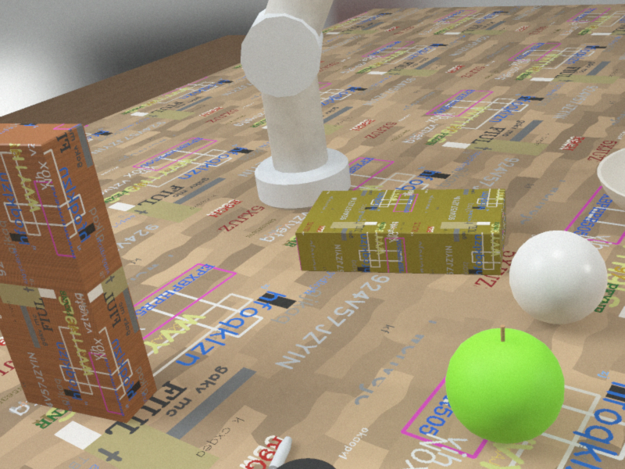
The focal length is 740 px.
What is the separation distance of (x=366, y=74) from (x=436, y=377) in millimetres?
839

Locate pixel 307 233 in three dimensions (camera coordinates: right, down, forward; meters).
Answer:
(-0.004, -0.001, 0.638)

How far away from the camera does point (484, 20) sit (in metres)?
1.520

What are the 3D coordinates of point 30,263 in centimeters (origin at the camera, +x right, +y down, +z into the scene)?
(-17.7, 1.8, 46.1)

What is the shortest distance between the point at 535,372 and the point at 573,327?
0.457ft

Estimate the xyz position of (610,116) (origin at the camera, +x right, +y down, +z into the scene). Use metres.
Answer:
(0.367, -0.145, 0.908)

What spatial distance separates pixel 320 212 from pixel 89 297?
0.875 feet

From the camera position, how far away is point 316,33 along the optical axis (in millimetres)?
728

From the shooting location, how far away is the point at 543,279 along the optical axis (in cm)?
50.1

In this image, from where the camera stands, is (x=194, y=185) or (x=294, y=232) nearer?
(x=294, y=232)

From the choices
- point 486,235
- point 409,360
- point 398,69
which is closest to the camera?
point 409,360

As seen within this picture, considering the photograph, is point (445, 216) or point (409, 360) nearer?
point (409, 360)

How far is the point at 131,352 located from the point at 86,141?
146 millimetres

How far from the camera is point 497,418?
405mm

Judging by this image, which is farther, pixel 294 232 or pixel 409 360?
pixel 294 232

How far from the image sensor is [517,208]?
714 mm

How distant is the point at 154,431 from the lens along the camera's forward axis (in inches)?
19.15

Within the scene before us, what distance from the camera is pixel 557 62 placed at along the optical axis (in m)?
1.160

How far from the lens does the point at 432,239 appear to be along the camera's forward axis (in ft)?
1.992

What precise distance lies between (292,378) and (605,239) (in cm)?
30.7

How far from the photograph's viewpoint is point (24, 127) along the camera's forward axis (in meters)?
0.449

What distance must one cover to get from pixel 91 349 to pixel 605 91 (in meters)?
0.797

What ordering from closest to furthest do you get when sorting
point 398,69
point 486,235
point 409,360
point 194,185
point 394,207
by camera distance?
point 409,360
point 486,235
point 394,207
point 194,185
point 398,69
